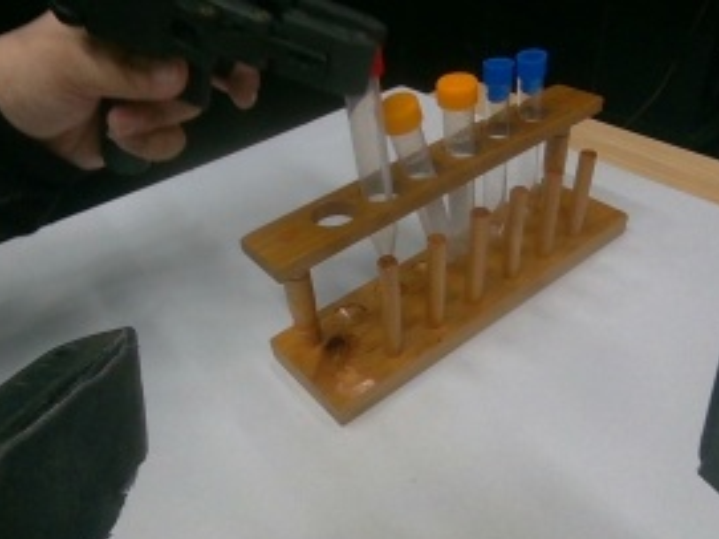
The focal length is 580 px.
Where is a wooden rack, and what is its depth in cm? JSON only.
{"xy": [356, 346], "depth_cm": 31.4}
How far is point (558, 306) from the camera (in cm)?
34.2
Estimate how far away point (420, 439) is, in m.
0.282
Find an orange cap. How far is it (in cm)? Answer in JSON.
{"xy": [399, 102], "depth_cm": 27.5}
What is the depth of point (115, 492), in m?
0.080
